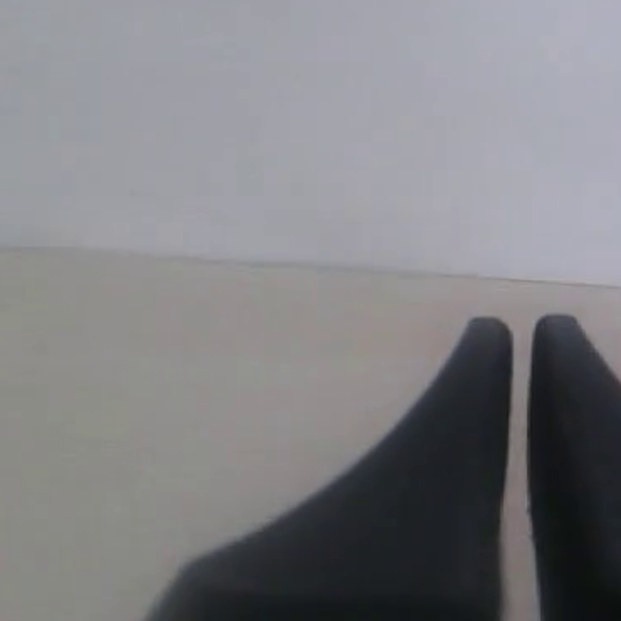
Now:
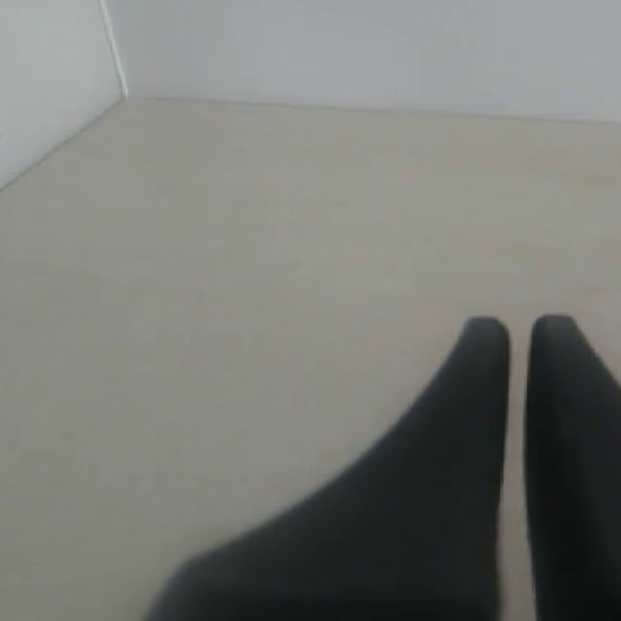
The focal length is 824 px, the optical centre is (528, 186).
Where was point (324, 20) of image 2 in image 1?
[189, 175]
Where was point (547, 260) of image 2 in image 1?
hidden
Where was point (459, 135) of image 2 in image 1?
[339, 297]
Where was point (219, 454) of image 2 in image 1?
out of view
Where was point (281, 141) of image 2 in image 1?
[138, 309]
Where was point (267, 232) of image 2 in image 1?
[114, 453]
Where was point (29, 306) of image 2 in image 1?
out of view
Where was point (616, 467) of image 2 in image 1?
on the gripper
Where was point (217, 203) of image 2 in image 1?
[58, 409]
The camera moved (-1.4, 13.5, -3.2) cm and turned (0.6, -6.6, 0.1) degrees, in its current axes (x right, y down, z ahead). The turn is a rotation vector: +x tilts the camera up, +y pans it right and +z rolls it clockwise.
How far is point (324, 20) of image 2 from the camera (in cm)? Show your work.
Match in image 1: (189, 175)
Lens distortion: small
Corrected for the turn = (189, 175) rotated by (-0.6, 6.6, -0.1) degrees = (295, 184)
Shift in y = 184 - 20 = 164 px
Pixels from centre = 184 - 186 = -2 px
Depth = (focal length * move down - pixels from centre * move ahead) / shift = (824 * 13.5 - (-2) * (-3.2)) / 164 = (11124 - 6.4) / 164 = 11117.6 / 164 = 67.8 cm
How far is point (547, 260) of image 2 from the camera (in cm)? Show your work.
Match in image 1: hidden, so can't triangulate
Depth: about 51.9 cm
